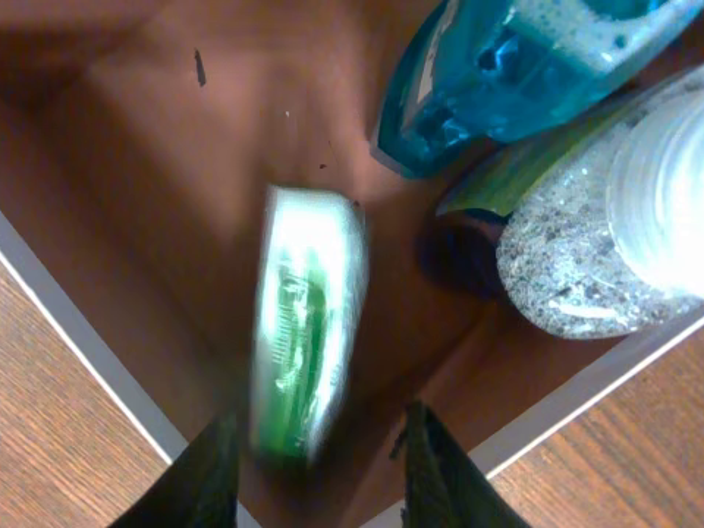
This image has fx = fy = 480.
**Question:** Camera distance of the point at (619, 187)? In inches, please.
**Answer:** Around 4.2 in.

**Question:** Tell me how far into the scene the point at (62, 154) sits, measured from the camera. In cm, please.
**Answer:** Around 19.5 cm.

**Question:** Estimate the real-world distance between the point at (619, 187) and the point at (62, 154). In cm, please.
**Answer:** Around 20.6 cm.

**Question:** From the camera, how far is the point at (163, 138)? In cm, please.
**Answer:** Around 20.1 cm.

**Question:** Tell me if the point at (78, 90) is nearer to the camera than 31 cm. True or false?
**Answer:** True.

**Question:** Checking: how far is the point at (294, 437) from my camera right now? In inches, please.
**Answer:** Around 6.1 in.

